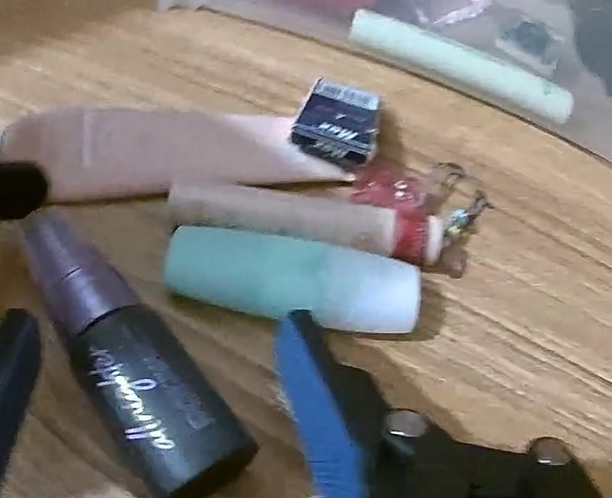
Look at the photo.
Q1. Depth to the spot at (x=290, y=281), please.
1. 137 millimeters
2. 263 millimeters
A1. 1. 137 millimeters

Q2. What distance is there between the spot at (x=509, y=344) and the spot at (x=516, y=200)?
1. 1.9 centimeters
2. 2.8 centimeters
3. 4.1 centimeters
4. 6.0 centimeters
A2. 4. 6.0 centimeters

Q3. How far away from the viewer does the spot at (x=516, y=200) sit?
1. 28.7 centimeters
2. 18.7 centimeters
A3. 2. 18.7 centimeters

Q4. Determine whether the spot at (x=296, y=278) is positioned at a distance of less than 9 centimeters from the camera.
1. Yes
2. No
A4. 2. No

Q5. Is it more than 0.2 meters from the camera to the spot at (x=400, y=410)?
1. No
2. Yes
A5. 1. No

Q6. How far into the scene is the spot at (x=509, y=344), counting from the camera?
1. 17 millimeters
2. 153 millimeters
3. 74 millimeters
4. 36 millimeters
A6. 2. 153 millimeters

